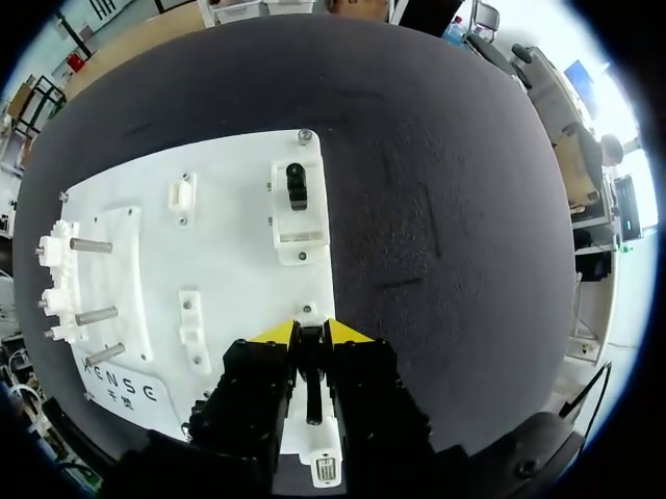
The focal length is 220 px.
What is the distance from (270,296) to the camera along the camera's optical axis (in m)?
0.128

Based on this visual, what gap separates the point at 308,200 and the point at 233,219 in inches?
2.02

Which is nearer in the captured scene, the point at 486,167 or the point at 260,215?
the point at 260,215

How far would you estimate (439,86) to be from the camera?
0.562 feet

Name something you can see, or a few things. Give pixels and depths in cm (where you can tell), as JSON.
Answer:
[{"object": "white board", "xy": [240, 208], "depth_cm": 13.1}, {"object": "white socket block", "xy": [324, 470]}, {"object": "slim dark connector", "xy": [312, 387]}]

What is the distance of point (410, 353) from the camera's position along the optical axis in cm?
14.2

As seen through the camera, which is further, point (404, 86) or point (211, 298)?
point (404, 86)

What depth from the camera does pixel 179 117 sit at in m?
0.141

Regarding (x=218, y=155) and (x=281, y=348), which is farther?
(x=218, y=155)

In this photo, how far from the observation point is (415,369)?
142 mm

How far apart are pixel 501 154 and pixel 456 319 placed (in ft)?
0.623

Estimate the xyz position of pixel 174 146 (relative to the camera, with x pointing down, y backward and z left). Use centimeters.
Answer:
(-8.0, -13.9, 12.0)

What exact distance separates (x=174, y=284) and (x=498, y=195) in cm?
29.1

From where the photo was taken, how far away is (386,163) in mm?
153

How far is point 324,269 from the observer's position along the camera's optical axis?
0.433 feet

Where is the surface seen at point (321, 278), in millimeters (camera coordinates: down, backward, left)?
(21, -131, 0)

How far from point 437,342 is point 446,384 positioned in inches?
2.02

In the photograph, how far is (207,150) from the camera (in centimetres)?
13.3
